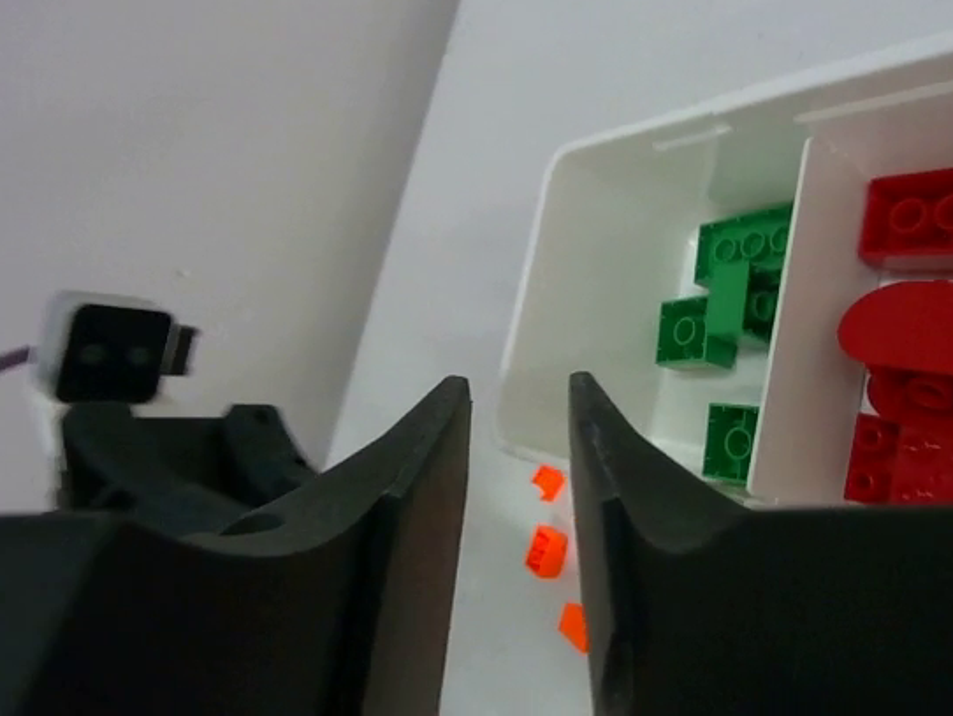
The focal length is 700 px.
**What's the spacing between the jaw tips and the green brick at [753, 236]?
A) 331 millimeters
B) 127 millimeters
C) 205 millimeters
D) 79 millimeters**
C)

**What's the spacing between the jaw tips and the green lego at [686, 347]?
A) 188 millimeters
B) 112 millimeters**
A)

